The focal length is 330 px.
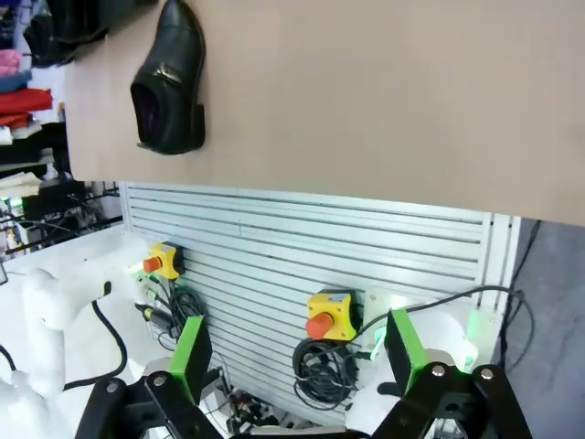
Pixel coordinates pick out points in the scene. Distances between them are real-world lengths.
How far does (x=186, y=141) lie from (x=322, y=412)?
66.9 cm

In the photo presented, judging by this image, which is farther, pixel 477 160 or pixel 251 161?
pixel 251 161

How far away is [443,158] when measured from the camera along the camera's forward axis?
330 mm

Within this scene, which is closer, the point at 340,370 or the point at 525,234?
the point at 340,370

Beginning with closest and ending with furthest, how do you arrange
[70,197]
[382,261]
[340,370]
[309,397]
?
1. [382,261]
2. [340,370]
3. [309,397]
4. [70,197]

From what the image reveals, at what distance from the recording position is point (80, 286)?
2.380ft

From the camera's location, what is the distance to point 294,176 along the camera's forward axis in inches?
17.34

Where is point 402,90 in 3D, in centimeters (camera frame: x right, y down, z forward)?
(12.2, -15.0, 33.3)

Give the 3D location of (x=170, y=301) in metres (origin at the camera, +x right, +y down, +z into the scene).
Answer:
(-0.348, 0.214, 0.887)

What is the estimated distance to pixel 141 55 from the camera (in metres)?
0.555

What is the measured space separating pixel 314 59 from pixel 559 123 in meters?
0.295

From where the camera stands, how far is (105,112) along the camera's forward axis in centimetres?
67.4

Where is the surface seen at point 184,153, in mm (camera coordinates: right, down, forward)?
(-173, -116, 504)

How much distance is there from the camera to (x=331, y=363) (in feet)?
2.131

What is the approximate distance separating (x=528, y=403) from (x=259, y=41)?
170.0 centimetres

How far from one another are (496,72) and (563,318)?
48.52 inches

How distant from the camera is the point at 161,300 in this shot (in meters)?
0.898

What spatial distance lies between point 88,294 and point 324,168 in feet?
2.337

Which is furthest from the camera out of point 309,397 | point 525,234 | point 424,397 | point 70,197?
point 70,197

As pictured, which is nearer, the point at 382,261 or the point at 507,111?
the point at 507,111

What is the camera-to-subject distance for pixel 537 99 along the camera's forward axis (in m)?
0.254

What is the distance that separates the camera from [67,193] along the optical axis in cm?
257.6

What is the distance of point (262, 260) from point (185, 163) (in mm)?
266
